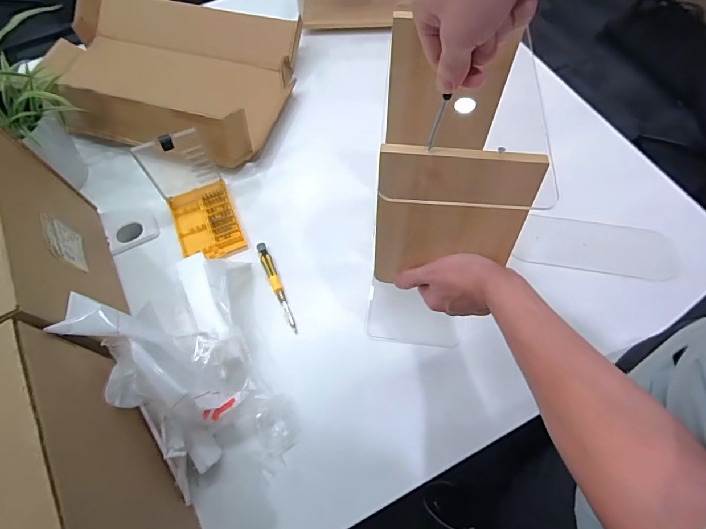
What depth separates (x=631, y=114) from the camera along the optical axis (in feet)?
5.981

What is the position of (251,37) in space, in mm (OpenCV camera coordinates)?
(-230, -514, 945)

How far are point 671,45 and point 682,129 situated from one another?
0.462 metres

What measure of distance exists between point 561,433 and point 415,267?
0.235 m

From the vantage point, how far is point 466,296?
46.7cm

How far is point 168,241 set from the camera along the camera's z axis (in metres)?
0.778

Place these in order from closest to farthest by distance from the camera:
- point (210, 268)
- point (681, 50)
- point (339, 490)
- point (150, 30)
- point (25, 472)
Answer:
point (25, 472) → point (339, 490) → point (210, 268) → point (150, 30) → point (681, 50)

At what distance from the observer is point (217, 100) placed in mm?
1007

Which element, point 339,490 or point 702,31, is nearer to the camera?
point 339,490

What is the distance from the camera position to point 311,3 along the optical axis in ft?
3.326

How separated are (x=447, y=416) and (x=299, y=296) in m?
0.304

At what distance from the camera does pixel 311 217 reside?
0.785 m

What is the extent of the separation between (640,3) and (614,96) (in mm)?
503

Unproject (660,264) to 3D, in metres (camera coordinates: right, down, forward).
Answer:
(0.523, 0.000, 0.710)

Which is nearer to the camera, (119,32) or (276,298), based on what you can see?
(276,298)

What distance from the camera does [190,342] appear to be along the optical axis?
23.00 inches

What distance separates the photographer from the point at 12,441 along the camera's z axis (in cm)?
49.5

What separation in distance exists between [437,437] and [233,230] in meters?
0.494

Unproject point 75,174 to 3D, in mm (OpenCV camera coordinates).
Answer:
(-550, -179, 828)

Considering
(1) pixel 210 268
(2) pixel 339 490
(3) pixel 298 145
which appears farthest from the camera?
(3) pixel 298 145

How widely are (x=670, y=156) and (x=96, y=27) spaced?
188.7 centimetres

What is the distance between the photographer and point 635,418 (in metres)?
0.294

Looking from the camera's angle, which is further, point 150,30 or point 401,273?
point 150,30
